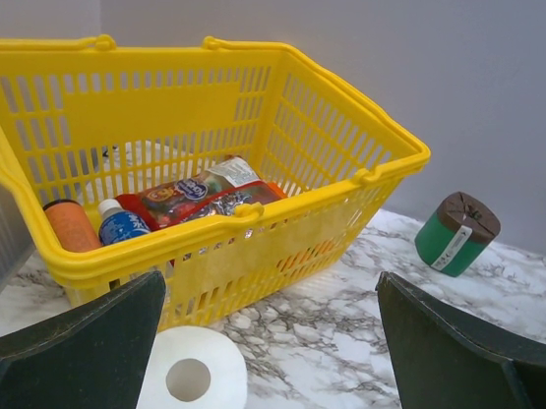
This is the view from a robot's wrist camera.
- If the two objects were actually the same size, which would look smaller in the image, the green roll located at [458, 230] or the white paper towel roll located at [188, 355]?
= the green roll
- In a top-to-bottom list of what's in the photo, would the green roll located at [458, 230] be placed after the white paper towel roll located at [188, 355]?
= no
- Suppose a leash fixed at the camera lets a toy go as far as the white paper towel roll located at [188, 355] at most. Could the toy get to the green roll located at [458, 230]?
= no
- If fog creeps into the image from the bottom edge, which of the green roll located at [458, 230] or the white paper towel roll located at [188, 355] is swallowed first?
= the white paper towel roll
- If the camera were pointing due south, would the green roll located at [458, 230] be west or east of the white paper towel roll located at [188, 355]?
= west
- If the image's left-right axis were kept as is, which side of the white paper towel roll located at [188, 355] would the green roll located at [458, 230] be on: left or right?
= right
